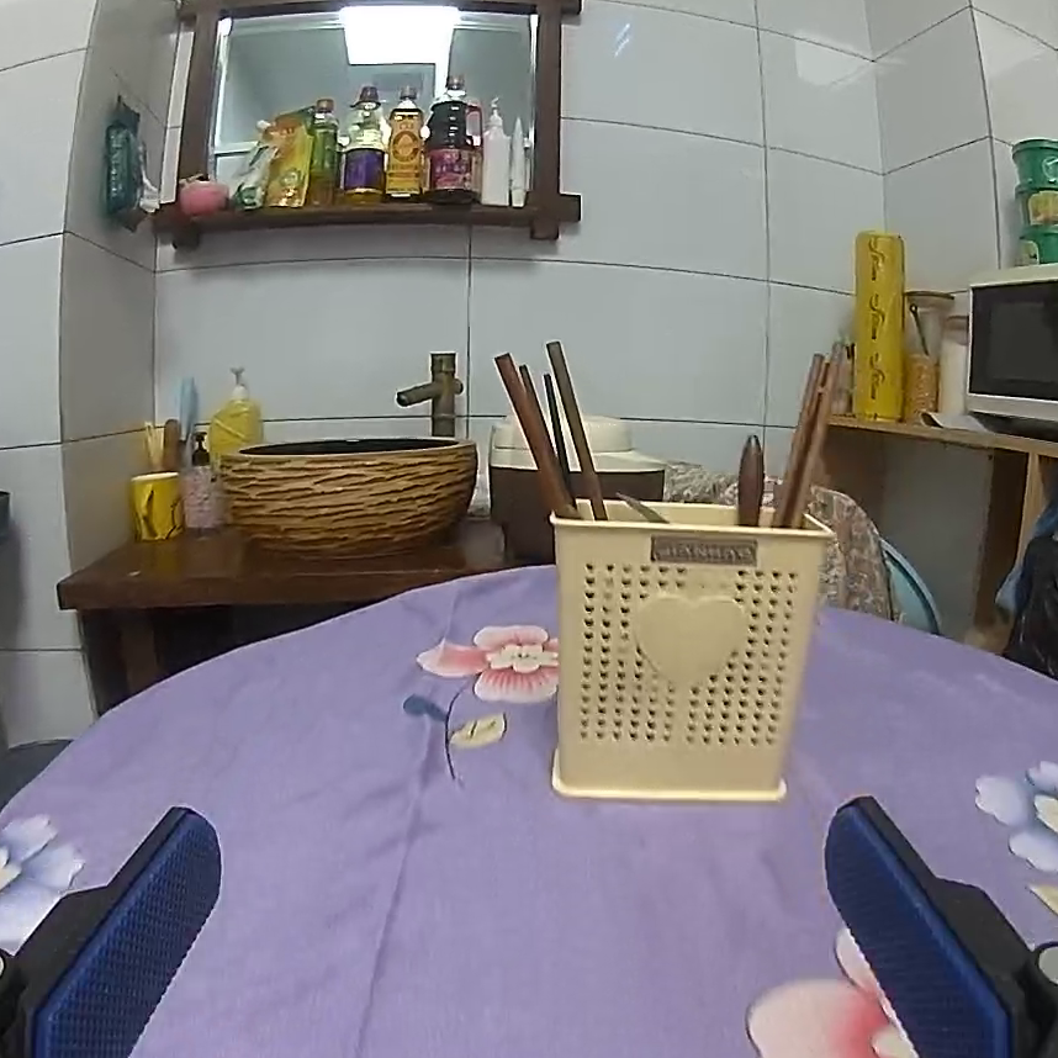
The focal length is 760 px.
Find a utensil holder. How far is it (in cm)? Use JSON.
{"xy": [682, 618], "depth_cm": 37.1}
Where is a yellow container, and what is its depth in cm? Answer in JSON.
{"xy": [881, 257], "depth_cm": 117.9}
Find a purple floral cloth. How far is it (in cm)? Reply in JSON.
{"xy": [483, 1047], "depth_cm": 23.3}
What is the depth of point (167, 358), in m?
1.24
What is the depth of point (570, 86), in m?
1.22
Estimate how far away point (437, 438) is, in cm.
122.4
